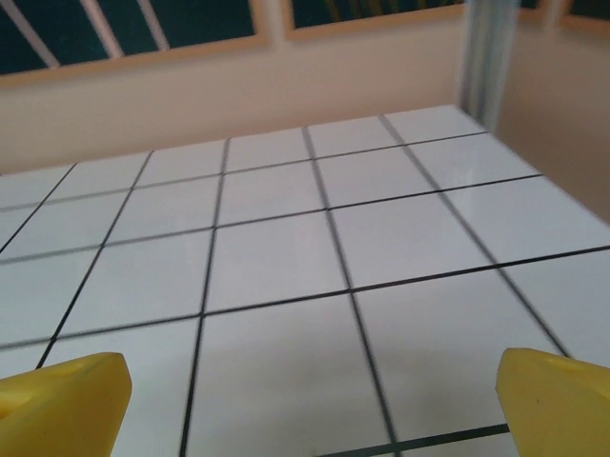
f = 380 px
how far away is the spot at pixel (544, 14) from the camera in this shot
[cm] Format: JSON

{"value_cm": 37.9}

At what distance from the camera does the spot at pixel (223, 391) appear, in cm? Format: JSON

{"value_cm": 20.2}

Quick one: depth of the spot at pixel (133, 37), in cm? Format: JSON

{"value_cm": 42.3}

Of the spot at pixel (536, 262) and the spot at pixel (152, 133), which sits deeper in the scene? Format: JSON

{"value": "spot at pixel (152, 133)"}

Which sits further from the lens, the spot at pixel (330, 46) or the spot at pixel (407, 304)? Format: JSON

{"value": "spot at pixel (330, 46)"}

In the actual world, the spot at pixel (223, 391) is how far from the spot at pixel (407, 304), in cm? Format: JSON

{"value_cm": 12.0}

